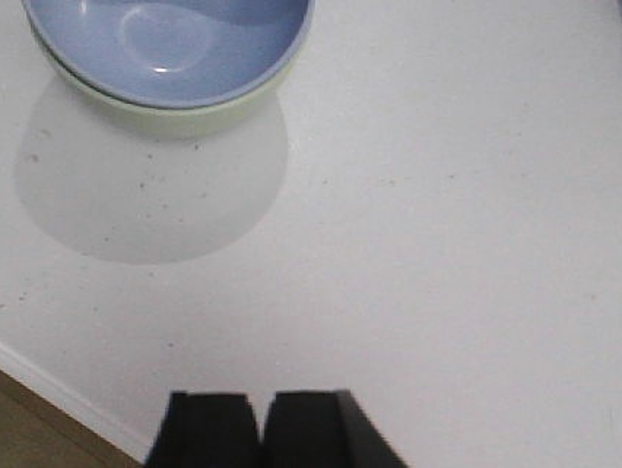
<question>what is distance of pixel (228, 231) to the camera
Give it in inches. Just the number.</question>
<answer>14</answer>
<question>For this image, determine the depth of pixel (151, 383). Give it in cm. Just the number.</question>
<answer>32</answer>
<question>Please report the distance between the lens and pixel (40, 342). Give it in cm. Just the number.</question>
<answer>32</answer>
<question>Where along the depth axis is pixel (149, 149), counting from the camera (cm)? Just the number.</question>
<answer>37</answer>
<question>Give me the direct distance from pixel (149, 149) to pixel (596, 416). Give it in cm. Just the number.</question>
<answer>25</answer>
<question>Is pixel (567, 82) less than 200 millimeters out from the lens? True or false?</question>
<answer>false</answer>
